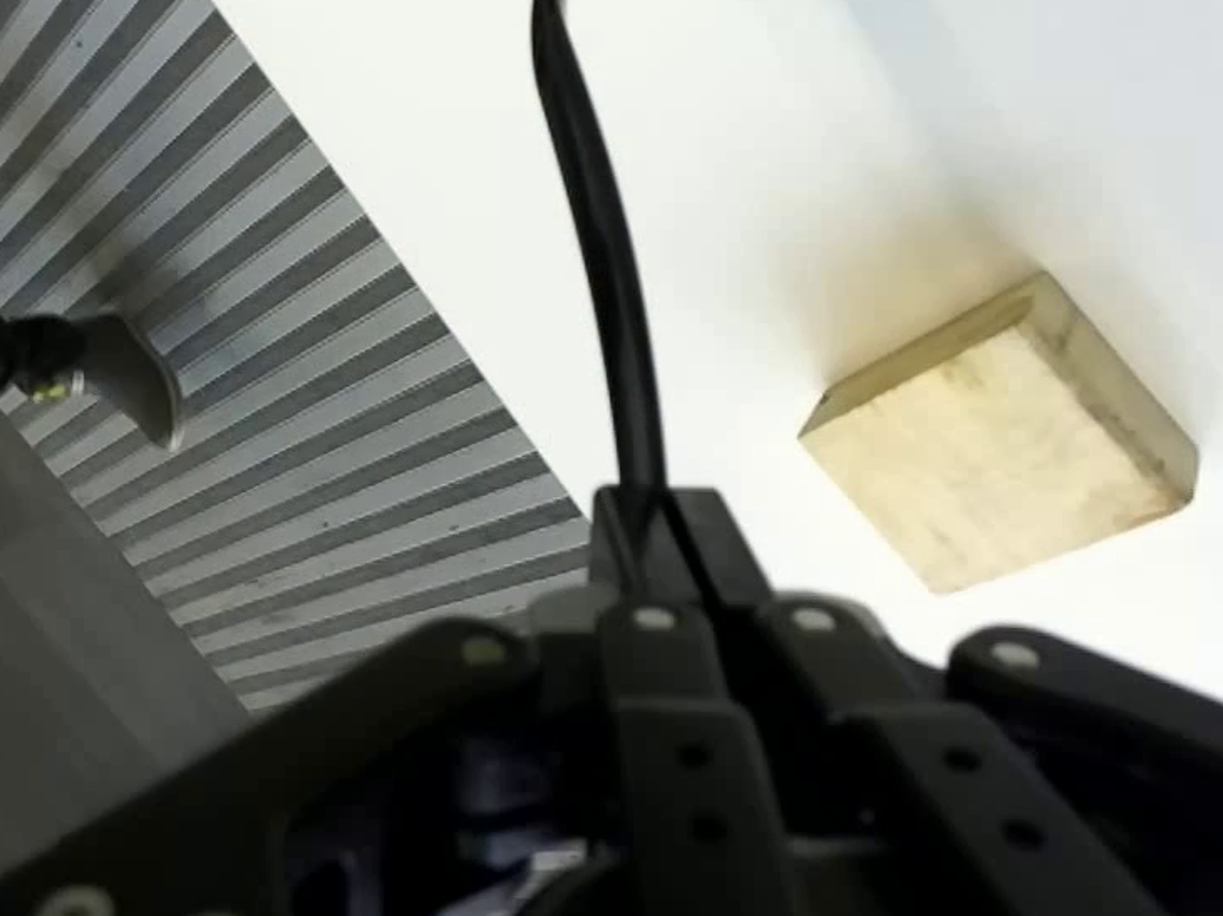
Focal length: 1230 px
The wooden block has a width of eight centimetres.
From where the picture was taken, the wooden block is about thirty-three centimetres away.
